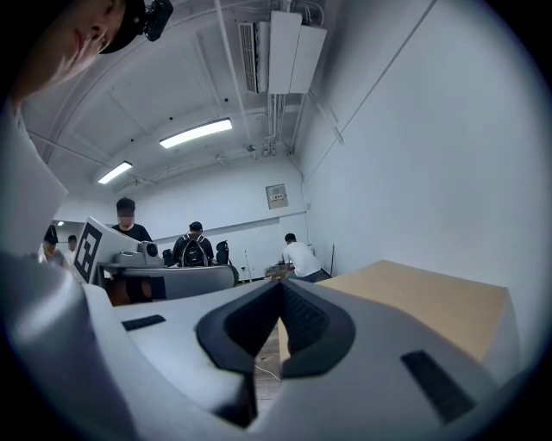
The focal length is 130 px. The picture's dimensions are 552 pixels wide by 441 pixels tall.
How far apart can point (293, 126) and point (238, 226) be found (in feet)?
8.49

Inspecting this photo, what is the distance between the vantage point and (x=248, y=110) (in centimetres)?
177.6

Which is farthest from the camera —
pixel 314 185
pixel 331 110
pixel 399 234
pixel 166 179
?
pixel 166 179

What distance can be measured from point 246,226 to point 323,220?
69.25 inches

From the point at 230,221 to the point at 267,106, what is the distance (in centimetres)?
250.1

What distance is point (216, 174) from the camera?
9.904 ft

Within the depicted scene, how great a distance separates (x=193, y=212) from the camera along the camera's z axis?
2.94 m

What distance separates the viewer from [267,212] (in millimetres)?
3029

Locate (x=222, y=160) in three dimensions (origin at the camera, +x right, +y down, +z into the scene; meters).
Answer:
(-1.415, -1.418, 2.973)

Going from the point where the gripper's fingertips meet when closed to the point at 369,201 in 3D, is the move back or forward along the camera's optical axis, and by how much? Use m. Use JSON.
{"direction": "forward", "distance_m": 0.986}

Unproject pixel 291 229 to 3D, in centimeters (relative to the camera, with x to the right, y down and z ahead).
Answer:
(30.3, 30.2, 304.0)

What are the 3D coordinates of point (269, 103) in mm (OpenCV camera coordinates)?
(-149, -1756, 1634)

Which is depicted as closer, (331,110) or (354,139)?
(354,139)

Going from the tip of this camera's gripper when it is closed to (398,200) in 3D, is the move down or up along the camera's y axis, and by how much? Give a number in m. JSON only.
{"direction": "up", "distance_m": 0.177}

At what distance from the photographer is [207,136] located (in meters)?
2.27

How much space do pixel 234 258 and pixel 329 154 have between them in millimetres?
2939

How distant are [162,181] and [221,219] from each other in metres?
2.27

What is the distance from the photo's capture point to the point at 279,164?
3090mm

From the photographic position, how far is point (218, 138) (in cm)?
239.9

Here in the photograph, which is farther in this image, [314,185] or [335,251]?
[314,185]

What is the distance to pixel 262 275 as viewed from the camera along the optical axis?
2995 millimetres

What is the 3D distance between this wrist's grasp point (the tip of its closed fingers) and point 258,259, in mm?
3110

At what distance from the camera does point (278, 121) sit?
206.7 centimetres

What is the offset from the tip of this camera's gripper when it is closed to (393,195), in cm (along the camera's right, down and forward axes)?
(88.5, -21.3, 69.2)

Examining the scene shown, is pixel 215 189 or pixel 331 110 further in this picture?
pixel 215 189

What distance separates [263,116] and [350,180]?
200.1 cm

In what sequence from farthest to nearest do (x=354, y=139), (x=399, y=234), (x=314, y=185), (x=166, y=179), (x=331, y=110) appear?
1. (x=166, y=179)
2. (x=314, y=185)
3. (x=331, y=110)
4. (x=354, y=139)
5. (x=399, y=234)
